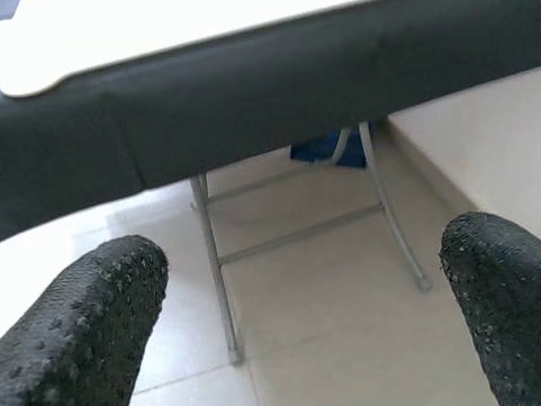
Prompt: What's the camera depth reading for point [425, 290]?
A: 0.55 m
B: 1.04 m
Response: B

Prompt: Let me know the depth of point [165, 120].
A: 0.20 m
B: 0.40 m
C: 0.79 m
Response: B

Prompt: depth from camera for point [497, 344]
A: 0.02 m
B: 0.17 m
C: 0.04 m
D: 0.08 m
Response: D

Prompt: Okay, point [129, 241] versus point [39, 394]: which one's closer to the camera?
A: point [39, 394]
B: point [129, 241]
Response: A

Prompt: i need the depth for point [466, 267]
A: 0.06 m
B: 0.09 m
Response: B

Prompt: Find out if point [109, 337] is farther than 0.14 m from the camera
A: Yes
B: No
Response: B

